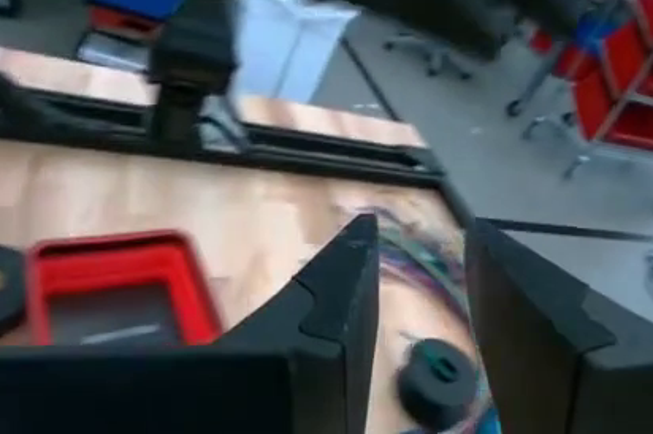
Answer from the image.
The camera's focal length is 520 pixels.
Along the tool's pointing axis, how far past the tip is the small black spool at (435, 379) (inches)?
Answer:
9.1 in
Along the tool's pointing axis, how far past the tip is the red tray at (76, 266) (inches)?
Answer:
9.0 in
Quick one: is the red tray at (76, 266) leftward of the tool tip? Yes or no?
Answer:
yes
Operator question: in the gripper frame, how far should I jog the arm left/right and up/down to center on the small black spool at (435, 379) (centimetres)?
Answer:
right 3.7 cm, down 26.8 cm
